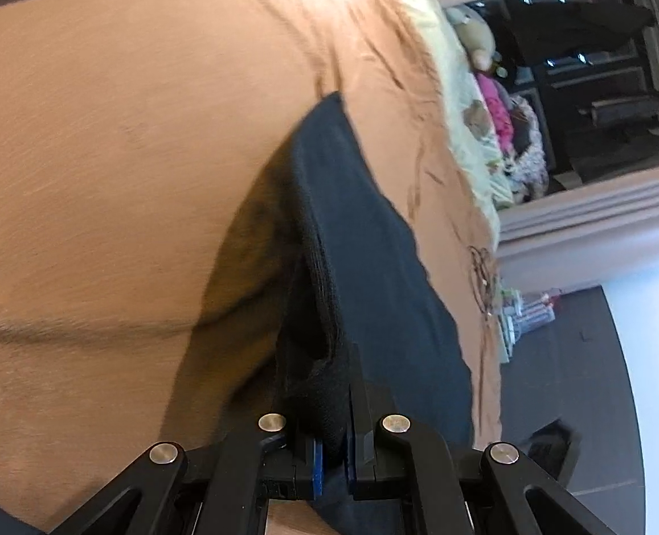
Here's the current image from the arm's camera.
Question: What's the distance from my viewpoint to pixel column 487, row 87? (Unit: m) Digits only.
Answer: 1.56

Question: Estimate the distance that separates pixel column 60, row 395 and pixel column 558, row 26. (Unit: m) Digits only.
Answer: 2.23

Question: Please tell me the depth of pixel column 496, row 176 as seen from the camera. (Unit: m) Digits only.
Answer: 1.70

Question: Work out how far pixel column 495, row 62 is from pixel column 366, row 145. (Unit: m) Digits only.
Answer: 1.97

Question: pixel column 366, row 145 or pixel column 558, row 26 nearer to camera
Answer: pixel column 366, row 145

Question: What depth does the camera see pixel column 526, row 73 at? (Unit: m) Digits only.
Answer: 1.94

